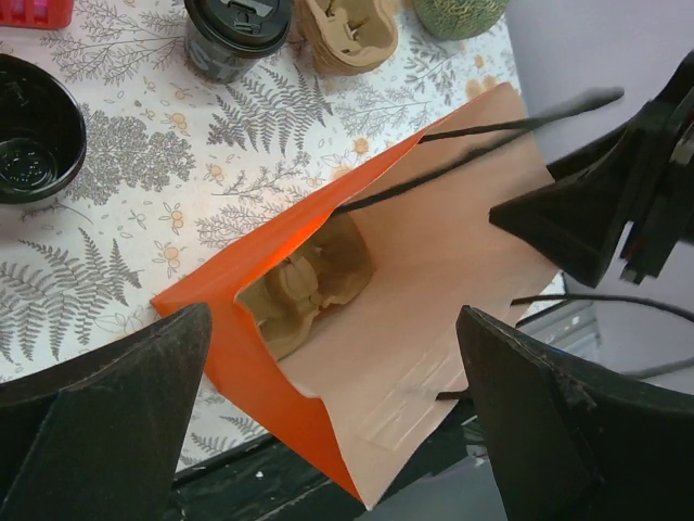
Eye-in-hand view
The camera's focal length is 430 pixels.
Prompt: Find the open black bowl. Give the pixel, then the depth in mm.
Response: column 33, row 136, 330mm

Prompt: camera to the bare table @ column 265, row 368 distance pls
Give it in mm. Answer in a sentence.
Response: I'd need a view that shows the bare table, and this one doesn't.

